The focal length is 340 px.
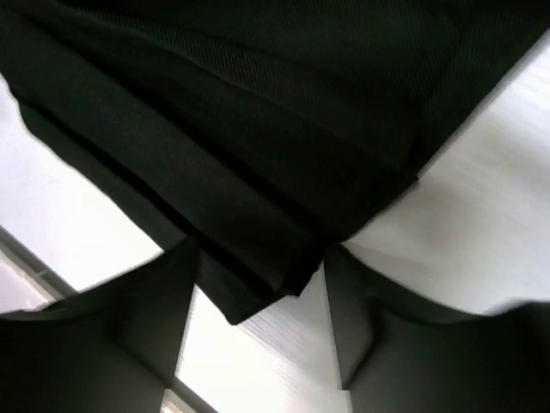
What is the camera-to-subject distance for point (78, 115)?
188 millimetres

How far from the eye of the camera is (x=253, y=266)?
167mm

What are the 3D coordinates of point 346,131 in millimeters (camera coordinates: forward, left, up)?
(125, -27, 30)

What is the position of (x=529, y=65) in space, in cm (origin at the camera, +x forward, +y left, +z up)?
(9.6, -7.4, 4.2)

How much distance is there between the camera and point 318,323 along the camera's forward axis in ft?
0.55

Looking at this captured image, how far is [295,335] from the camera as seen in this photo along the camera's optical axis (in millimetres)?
178

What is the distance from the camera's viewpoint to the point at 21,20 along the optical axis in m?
0.18

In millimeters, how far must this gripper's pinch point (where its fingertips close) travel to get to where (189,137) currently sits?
63

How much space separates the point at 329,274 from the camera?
0.13 meters

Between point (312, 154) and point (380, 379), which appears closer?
point (380, 379)

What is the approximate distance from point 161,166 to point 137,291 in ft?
0.33

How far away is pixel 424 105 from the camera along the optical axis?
112mm

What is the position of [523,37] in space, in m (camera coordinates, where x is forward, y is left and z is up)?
(0.095, -0.071, 0.050)

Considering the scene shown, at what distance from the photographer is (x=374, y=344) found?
7.5 centimetres

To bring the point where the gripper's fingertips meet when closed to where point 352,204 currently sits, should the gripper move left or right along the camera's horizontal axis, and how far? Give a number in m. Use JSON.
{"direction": "right", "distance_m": 0.037}

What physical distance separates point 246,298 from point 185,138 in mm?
85

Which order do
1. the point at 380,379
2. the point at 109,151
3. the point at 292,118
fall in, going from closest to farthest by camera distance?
the point at 380,379
the point at 292,118
the point at 109,151

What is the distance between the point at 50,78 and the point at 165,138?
87mm

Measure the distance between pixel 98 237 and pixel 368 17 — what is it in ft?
0.68

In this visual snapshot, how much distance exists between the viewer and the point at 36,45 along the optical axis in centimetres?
18.4

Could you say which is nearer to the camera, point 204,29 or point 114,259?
point 204,29

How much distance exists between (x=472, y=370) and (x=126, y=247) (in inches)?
8.32

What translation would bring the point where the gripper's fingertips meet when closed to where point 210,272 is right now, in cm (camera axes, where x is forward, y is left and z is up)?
(2.9, 2.8, -1.6)

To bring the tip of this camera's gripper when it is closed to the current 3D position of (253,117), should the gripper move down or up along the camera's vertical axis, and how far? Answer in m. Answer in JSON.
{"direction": "up", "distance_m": 0.056}

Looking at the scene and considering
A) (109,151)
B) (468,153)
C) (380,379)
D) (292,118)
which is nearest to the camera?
(380,379)

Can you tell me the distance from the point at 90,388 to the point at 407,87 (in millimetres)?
121
